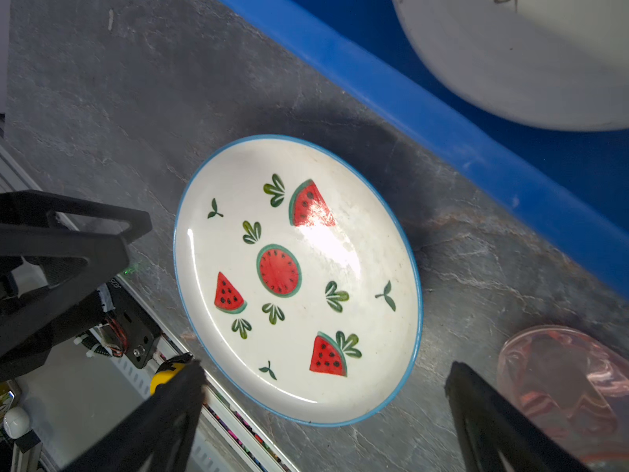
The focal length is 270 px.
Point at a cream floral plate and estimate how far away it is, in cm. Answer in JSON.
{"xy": [298, 281], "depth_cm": 19.6}
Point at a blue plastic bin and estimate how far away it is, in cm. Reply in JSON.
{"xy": [545, 181], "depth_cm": 7.1}
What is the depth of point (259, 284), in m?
0.212
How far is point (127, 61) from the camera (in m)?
0.252
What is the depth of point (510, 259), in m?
0.164
